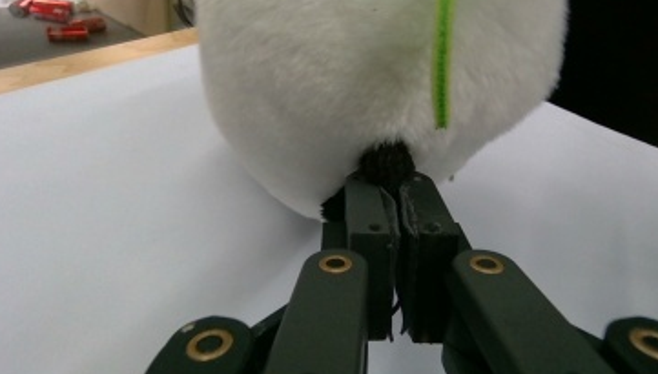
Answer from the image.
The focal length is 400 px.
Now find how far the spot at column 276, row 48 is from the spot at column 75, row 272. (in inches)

Roughly 6 inches in a straight line.

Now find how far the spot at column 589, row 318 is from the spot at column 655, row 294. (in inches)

Roughly 3 inches in a straight line.

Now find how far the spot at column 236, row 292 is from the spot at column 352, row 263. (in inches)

Roughly 6 inches in a straight line.

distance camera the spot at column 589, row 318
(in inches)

I'd say 9 inches.

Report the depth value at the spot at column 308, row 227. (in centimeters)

Roughly 24 centimeters from the viewpoint.

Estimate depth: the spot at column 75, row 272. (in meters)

I'd estimate 0.19 meters.

